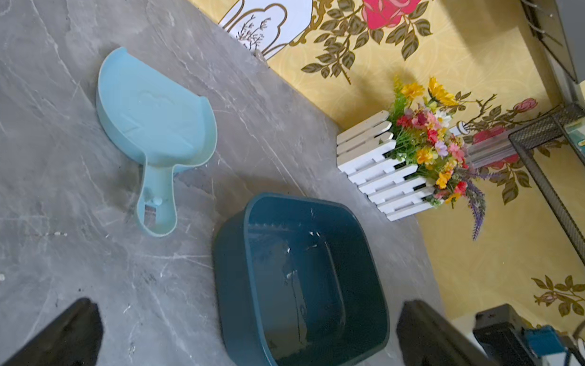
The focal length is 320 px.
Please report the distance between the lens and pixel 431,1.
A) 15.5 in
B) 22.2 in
B
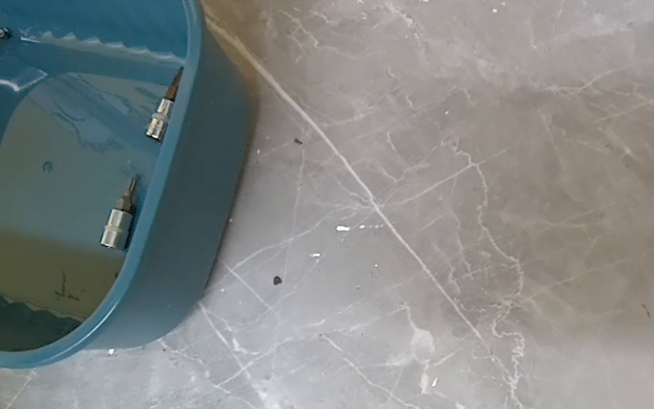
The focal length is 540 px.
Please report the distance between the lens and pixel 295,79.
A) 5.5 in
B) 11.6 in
B
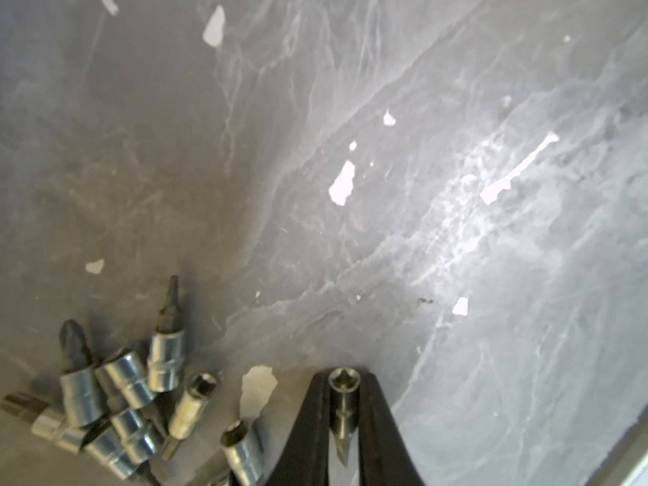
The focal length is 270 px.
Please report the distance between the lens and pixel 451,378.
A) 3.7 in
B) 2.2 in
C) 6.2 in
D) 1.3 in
A
